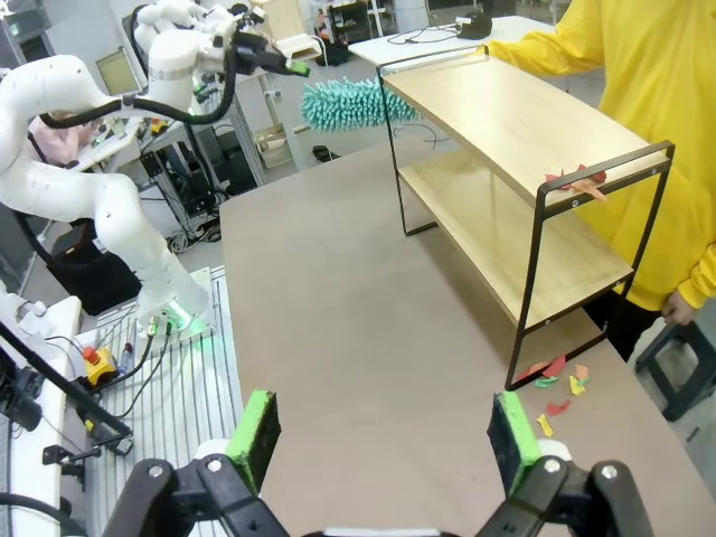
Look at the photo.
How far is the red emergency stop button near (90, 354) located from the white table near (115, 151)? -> About 155.5 cm.
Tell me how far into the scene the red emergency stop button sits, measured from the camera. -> About 85.6 cm.
